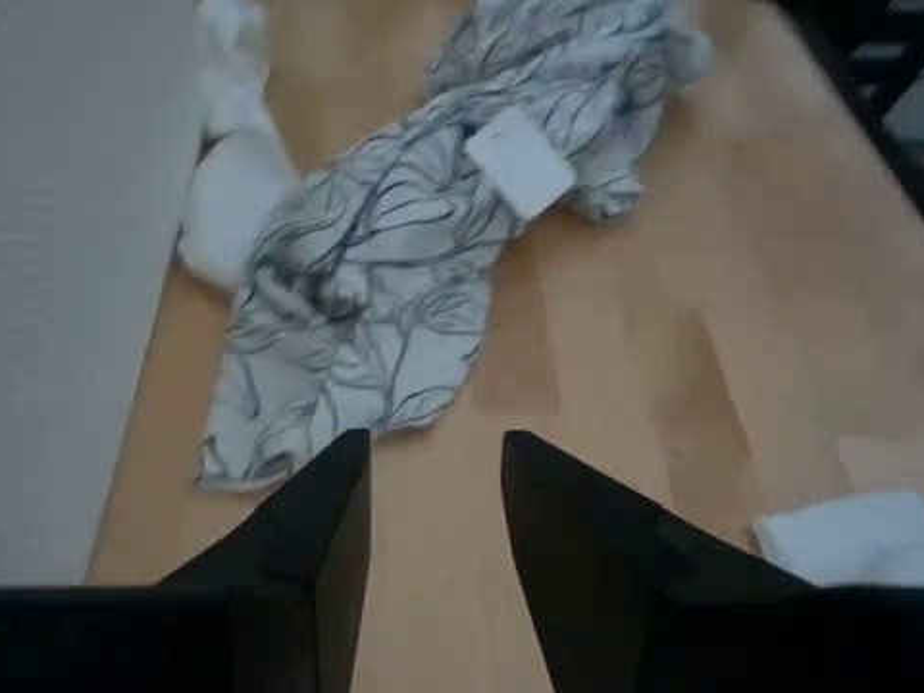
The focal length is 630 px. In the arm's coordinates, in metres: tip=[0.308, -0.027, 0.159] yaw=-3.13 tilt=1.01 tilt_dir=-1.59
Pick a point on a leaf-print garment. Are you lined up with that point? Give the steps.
Leaf-print garment: pixel (397, 251)
Where the gripper would land if lowered straight down: (392, 661)
Gap right in the image ≈ 0.000 m
Gap up in the image ≈ 0.167 m
Image right, in the arm's axes = (cos(yaw), sin(yaw)) = (cos(-3.13), sin(-3.13)) = (-1.000, -0.012)
Image up, in the arm's axes = (-sin(yaw), cos(yaw)) = (0.012, -1.000)
Move = gap right * image right + gap up * image up = 0.000 * (-1.000, -0.012) + 0.167 * (0.012, -1.000) = (0.002, -0.167) m
New position = tip + move = (0.308, -0.027) + (0.002, -0.167) = (0.310, -0.194) m
Distance to move = sqrt(0.002^2 + (-0.167)^2) = 0.167 m
Lined up (within 0.02 m)? 0.167 >= 0.02, so no
